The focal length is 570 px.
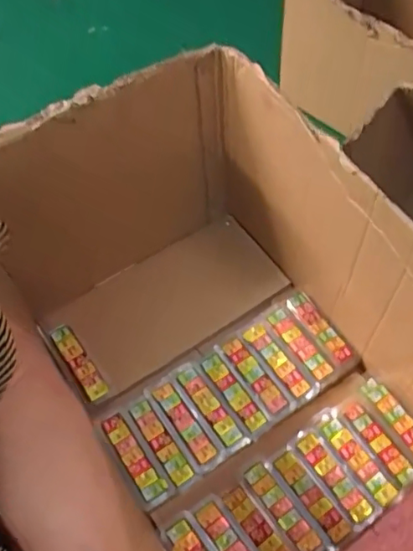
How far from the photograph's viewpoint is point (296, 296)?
818mm

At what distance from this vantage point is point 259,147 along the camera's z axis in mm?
754

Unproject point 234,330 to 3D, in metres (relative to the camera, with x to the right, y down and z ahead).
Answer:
(0.041, 0.080, 0.815)

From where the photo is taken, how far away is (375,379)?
74.7 centimetres

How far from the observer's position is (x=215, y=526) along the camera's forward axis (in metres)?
0.653

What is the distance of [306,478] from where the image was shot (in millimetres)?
674

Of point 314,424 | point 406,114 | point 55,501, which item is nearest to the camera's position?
point 55,501

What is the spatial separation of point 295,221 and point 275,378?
0.690 feet

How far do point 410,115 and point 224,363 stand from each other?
1.703 feet

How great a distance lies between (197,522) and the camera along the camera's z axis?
0.658 meters

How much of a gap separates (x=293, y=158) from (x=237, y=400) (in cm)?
31.4

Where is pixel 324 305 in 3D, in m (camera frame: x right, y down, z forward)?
(0.167, 0.042, 0.790)

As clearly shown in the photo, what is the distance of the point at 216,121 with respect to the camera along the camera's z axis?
0.797m

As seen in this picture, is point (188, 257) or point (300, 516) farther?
point (188, 257)

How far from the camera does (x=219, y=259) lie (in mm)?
956

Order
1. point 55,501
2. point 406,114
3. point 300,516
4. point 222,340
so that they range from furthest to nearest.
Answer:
point 406,114 → point 222,340 → point 300,516 → point 55,501

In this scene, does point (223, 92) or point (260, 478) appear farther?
point (223, 92)

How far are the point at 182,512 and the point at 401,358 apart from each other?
331 mm

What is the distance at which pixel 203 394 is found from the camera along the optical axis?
75.0 cm

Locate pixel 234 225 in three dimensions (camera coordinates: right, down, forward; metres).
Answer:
(0.046, -0.077, 0.921)

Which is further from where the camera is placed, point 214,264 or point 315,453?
point 214,264

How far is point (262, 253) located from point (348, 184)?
1.035 ft

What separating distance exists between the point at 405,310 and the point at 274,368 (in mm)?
209
